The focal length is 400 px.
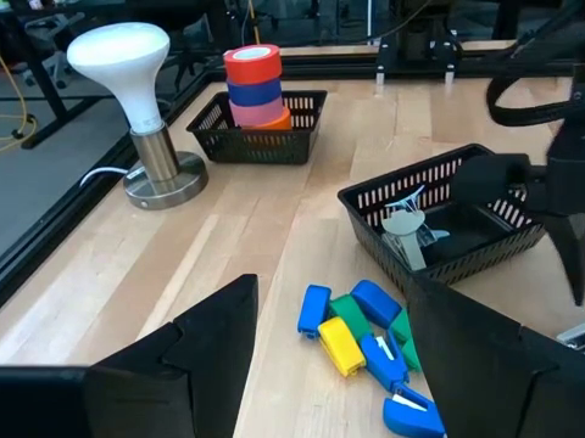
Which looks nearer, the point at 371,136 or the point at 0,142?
the point at 371,136

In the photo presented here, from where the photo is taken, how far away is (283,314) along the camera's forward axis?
0.324m

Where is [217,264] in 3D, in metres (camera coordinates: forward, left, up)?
(0.377, 0.072, -0.044)

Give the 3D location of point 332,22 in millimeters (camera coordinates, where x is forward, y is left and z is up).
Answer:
(3493, -350, 1740)

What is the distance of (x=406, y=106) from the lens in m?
0.587

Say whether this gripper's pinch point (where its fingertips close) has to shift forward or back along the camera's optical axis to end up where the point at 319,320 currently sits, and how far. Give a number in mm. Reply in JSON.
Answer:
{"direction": "forward", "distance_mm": 188}

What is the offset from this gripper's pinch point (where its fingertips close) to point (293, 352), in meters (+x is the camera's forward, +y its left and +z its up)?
(0.187, 0.010, -0.080)

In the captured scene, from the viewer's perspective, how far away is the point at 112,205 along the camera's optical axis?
475 mm

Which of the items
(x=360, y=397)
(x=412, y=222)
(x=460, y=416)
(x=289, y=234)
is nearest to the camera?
(x=460, y=416)

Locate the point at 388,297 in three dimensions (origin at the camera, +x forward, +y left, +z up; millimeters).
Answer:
(305, -74, -61)

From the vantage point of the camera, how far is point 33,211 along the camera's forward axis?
2133 mm

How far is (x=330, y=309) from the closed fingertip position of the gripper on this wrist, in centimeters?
20.6

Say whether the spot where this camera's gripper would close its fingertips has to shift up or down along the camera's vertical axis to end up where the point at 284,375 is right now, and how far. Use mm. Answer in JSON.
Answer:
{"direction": "down", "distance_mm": 92}

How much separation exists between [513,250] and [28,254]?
0.458m

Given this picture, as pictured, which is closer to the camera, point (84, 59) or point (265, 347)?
point (265, 347)

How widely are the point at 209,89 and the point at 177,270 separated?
456mm

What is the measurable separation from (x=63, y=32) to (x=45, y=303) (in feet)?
12.937

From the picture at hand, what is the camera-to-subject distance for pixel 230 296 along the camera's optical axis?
0.088 meters

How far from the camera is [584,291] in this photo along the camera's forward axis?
27.7 centimetres

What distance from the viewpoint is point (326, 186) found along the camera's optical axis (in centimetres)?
45.4

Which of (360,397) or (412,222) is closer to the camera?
(360,397)

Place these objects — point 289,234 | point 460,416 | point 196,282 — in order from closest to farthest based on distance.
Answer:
point 460,416, point 196,282, point 289,234

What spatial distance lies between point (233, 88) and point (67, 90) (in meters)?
3.814

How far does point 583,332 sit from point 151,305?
0.336 m

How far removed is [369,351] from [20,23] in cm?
345.9

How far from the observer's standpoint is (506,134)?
495 mm

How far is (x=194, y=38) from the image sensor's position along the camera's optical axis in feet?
11.340
